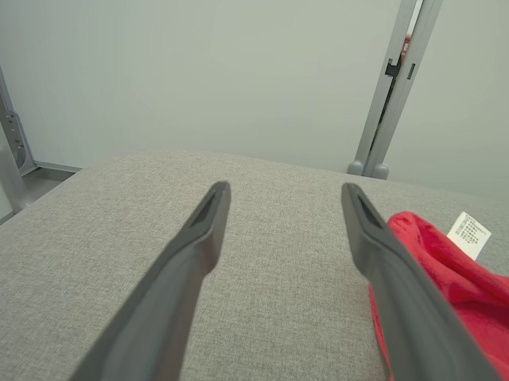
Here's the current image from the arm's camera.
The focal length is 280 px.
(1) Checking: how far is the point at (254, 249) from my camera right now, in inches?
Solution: Roughly 10.0 in from the viewpoint.
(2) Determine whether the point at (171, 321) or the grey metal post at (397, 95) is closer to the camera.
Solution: The point at (171, 321), by the look of it.
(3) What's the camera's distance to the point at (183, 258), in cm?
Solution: 7.3 cm from the camera.
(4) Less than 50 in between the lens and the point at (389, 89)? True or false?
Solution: True.
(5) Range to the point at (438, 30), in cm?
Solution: Looks like 53.2 cm.
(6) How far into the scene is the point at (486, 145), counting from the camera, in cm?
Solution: 64.0 cm or so.
